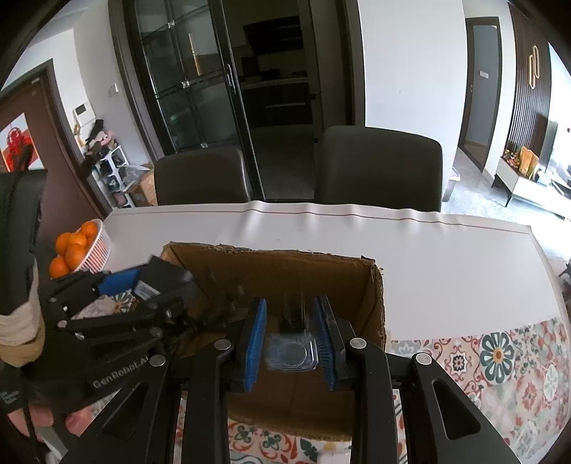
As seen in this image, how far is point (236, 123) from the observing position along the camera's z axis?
1.235 m

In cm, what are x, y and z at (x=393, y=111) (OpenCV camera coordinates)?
(55.7, -71.9, 91.8)

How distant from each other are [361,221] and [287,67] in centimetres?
310.6

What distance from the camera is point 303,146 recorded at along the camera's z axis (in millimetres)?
2373

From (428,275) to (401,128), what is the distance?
1.033 m

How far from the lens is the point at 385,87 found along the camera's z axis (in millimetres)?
829

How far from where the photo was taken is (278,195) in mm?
1759

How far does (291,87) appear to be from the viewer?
2.440 metres

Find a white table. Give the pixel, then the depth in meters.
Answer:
(446, 257), 0.342 meters

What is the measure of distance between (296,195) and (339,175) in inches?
45.12

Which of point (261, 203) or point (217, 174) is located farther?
point (217, 174)

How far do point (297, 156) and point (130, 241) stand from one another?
2002 mm

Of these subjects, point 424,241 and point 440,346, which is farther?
point 424,241

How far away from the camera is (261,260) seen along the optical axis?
211mm

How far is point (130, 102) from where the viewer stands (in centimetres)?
103.5

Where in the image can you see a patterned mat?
(500, 357)

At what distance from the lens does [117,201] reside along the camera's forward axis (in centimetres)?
148.5

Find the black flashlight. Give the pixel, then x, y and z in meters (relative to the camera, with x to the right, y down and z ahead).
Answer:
(294,319), at (0.003, 0.038, 0.108)

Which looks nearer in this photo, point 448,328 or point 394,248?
point 448,328

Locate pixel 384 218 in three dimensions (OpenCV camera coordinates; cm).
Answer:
(20.1, -5.6, 43.1)
